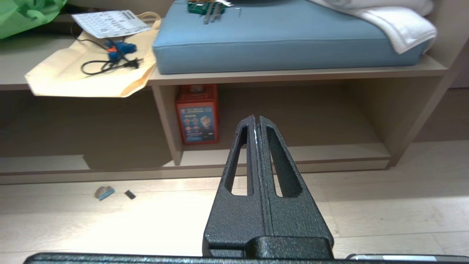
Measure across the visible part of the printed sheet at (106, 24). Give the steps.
Physical size ≈ 21.5 cm
Opposite edges: (80, 27), (143, 22)
Apparent size = sqrt((143 - 80)^2 + (27 - 22)^2) = 63 px
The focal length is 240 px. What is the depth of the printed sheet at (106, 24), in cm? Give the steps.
Depth = focal length * physical size / apparent size = 240 * 21.5 / 63 = 81.9 cm
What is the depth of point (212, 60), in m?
0.61
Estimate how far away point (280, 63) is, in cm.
63.2
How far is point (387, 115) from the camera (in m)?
0.89
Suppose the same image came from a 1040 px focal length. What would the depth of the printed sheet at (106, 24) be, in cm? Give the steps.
Depth = focal length * physical size / apparent size = 1040 * 21.5 / 63 = 354.9 cm
